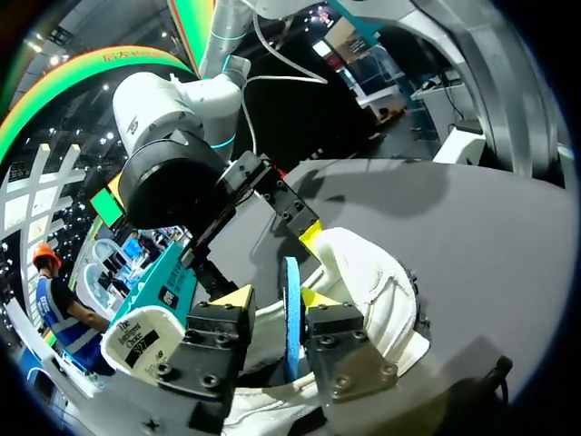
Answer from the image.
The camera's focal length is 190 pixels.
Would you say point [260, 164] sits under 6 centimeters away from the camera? no
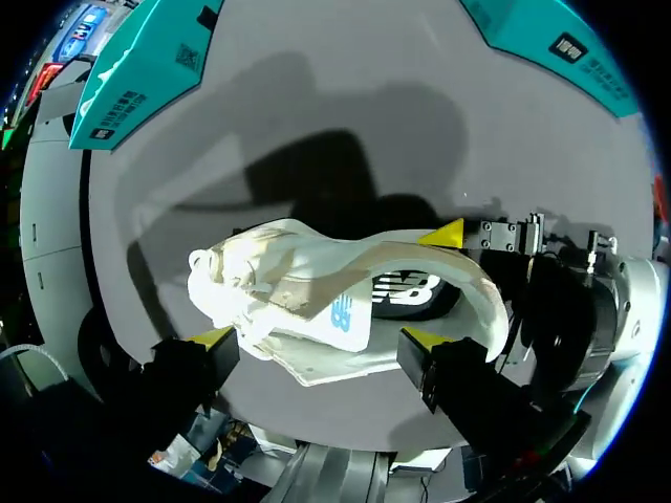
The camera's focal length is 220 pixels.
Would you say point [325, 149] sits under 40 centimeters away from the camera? yes
